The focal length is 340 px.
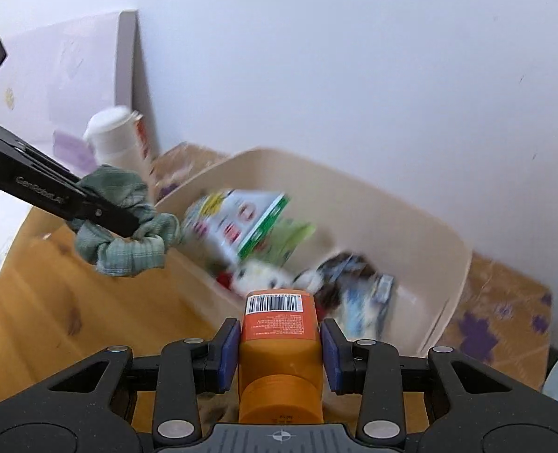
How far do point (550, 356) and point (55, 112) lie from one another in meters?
1.16

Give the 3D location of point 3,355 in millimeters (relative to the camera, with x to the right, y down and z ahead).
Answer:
(-350, 156, 316)

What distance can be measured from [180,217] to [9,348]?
0.951 feet

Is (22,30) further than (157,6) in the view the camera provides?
Yes

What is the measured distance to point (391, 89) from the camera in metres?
0.40

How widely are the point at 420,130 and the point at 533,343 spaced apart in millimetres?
308

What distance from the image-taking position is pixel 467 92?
1.119 feet

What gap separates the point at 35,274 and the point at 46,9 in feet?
2.61

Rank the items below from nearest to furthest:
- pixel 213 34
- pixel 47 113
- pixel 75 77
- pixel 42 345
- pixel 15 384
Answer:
pixel 15 384, pixel 42 345, pixel 213 34, pixel 75 77, pixel 47 113

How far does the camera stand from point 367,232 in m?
0.39

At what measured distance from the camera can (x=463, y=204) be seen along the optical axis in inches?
16.65

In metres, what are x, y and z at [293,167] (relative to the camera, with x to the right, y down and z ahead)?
(0.018, -0.071, 0.415)

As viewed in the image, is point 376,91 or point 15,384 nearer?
point 15,384

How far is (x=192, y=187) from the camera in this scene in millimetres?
374

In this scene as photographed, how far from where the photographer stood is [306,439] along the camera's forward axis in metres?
0.05

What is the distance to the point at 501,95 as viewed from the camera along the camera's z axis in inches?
12.49

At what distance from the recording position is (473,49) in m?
0.31

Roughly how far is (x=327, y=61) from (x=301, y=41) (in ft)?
0.15

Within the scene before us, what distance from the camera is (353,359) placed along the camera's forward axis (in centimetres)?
9.4

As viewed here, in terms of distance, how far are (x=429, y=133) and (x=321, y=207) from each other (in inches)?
6.66

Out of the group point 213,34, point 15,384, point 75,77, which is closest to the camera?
point 15,384

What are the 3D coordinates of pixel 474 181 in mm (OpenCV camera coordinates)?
(251, -61, 397)

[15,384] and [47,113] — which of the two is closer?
[15,384]
